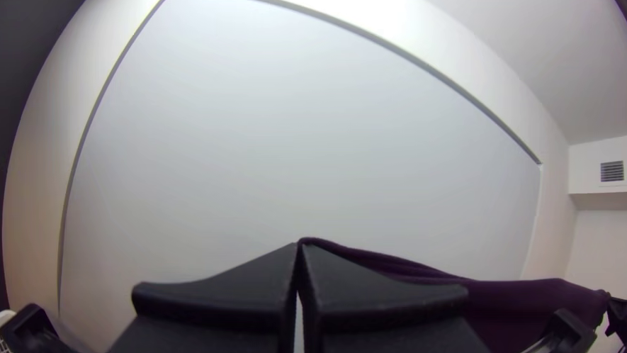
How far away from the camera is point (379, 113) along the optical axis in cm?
59.3

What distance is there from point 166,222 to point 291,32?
23.21 inches

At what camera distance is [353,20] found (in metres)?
0.607

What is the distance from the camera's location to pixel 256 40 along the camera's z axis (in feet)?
1.856

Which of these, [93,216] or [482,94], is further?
[482,94]

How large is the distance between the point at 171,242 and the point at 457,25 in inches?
45.56

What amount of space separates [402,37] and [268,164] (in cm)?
55.1

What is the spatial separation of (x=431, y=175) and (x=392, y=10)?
0.537 meters

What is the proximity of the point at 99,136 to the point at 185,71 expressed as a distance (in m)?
0.318

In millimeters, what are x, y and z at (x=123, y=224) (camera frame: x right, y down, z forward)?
(-494, 122, 489)

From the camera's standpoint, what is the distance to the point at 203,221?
20.45 inches

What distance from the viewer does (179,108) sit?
528mm

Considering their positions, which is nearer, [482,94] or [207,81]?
[207,81]

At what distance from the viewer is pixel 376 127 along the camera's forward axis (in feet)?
1.933

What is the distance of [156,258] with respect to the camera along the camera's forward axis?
497mm

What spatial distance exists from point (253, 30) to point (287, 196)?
0.455 meters

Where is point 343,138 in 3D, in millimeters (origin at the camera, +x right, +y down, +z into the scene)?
(71, -90, 575)

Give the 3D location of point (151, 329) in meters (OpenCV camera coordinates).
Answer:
(-0.031, 0.030, 0.033)

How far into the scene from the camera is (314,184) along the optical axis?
1.832 ft

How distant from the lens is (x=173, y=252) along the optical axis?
0.505m
